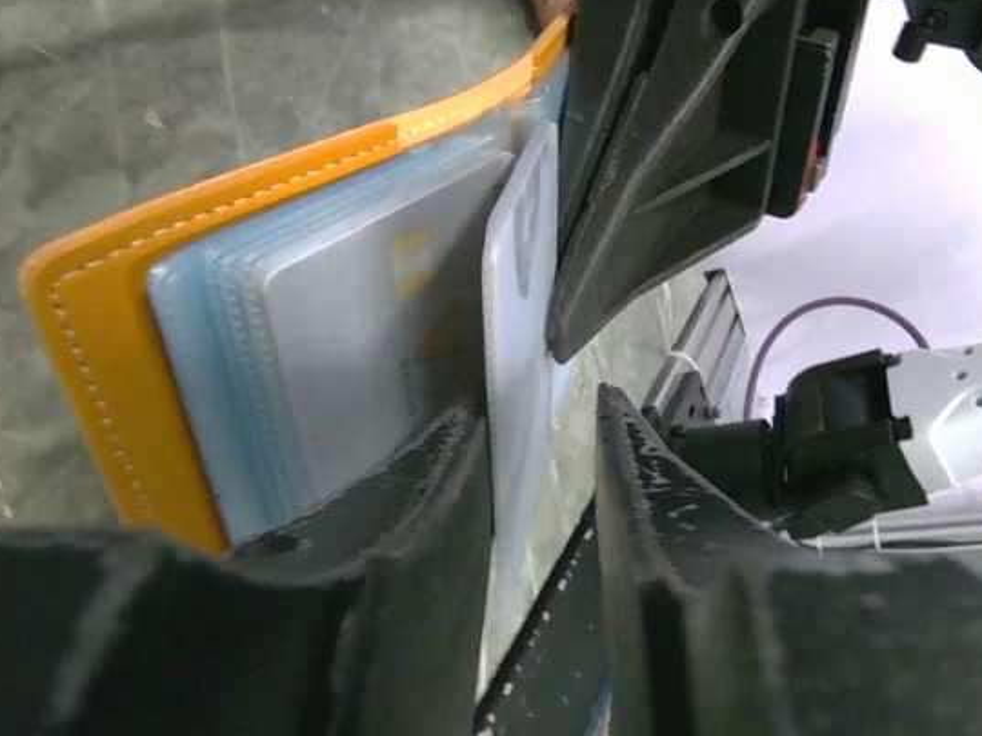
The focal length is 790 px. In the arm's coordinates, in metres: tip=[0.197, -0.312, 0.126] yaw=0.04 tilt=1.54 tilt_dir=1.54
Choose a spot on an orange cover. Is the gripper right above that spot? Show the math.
Orange cover: pixel (82, 273)
Going straight down, the gripper lands at: (154, 489)
Error right in the image: about -0.075 m
Error up in the image: about -0.012 m (as if seen from straight overhead; perspective puts the point's pixel above the landing spot)
Image right, in the arm's axes = (cos(yaw), sin(yaw)) = (cos(0.04), sin(0.04)) = (0.999, 0.040)
Image up, in the arm's axes = (-sin(yaw), cos(yaw)) = (-0.040, 0.999)
Move = error right * image right + error up * image up = -0.075 * (0.999, 0.040) + (-0.012) * (-0.040, 0.999) = (-0.074, -0.015) m
Goal = tip + move = (0.197, -0.312) + (-0.074, -0.015) = (0.123, -0.327) m
Length of the move = sqrt((-0.074)^2 + (-0.015)^2) = 0.076 m
Lined up (within 0.02 m)? 0.076 >= 0.02, so no
